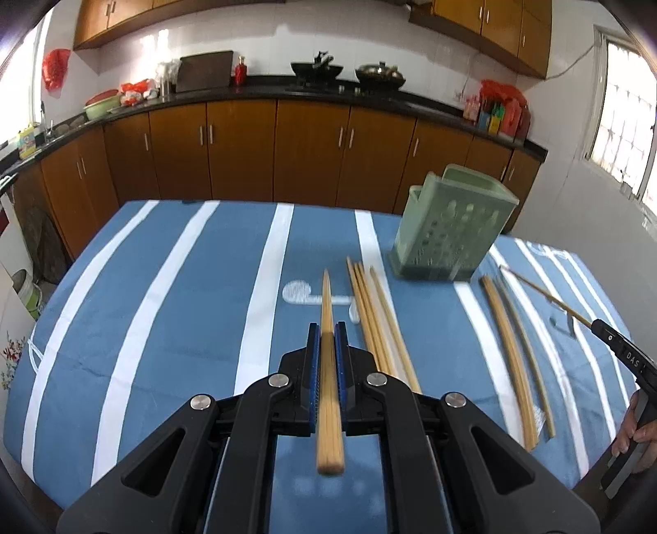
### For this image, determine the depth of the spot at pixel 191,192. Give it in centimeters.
Approx. 134.2 centimeters

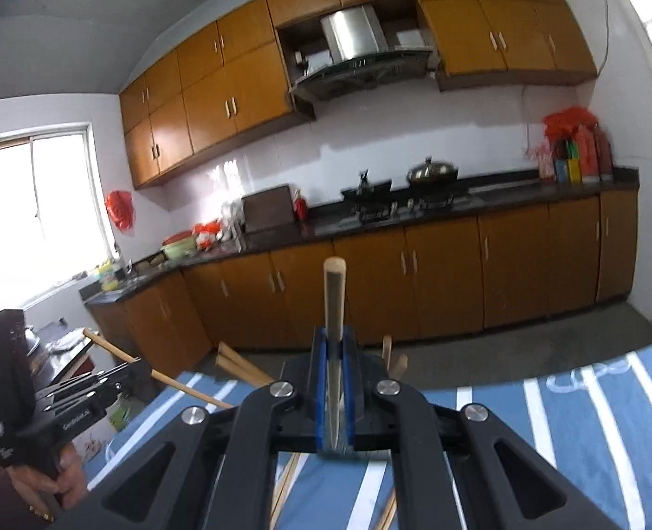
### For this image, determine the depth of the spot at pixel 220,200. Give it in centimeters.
Approx. 225.6 centimeters

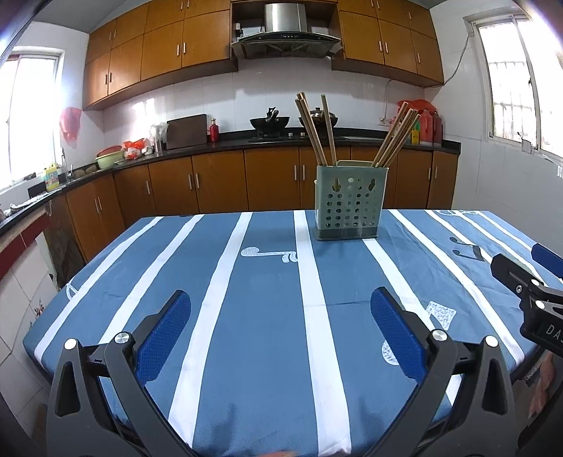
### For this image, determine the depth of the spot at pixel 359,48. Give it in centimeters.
Approx. 124.9 centimeters

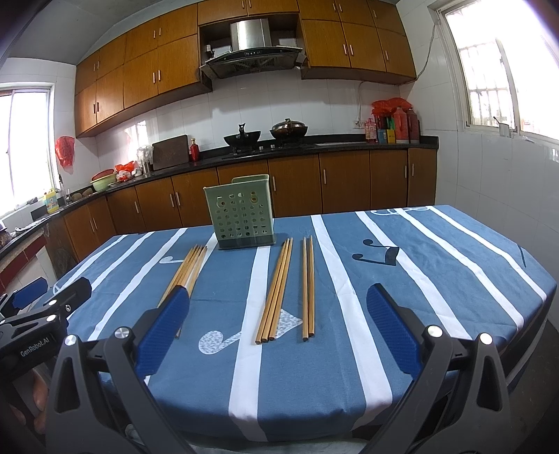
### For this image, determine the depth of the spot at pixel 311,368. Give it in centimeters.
Approx. 18.8 centimeters

